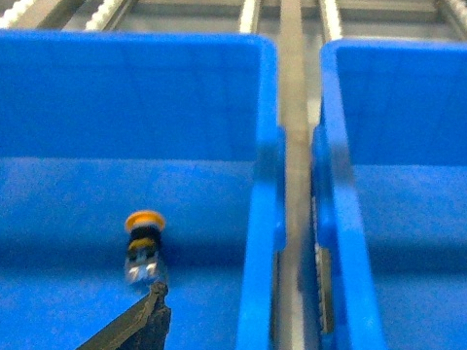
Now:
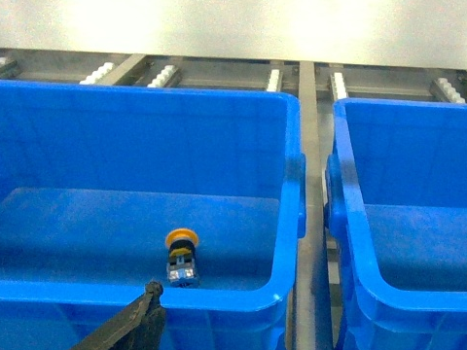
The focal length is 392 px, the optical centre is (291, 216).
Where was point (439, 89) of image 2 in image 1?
[446, 3]
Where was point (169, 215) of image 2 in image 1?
[128, 189]
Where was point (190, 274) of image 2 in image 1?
[153, 272]
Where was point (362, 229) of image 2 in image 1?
[358, 262]
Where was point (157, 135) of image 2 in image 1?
[99, 93]
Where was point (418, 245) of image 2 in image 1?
[420, 217]
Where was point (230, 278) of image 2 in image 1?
[202, 269]
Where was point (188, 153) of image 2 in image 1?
[142, 113]
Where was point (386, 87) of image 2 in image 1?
[384, 2]
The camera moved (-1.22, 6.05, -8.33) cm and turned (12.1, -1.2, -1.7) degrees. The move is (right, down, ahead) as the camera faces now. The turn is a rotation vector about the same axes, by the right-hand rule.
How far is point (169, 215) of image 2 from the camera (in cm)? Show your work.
Same point in image 1: (128, 189)
Lens distortion: small
Without the rotation = (128, 189) rotated by (-12.1, 1.2, 1.7) degrees = (136, 267)
Shift in y = 267 − 215 = 52 px
Pixels from centre = 267 − 216 = 51 px
Depth = (focal length × move down − pixels from centre × move ahead) ÷ shift = (392 × 6.05 − 51 × (-8.33)) ÷ 52 = (2371.6 − (-424.83)) ÷ 52 = 2796.43 ÷ 52 = 53.8 cm
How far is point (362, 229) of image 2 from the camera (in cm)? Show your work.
Same point in image 1: (358, 262)
Lens distortion: small
Without the rotation = (358, 262) rotated by (-12.1, 1.2, 1.7) degrees = (367, 352)
Shift in y = 352 − 229 = 123 px
Pixels from centre = 352 − 216 = 136 px
Depth = (focal length × move down − pixels from centre × move ahead) ÷ shift = (392 × 6.05 − 136 × (-8.33)) ÷ 123 = (2371.6 − (-1132.88)) ÷ 123 = 3504.48 ÷ 123 = 28.5 cm
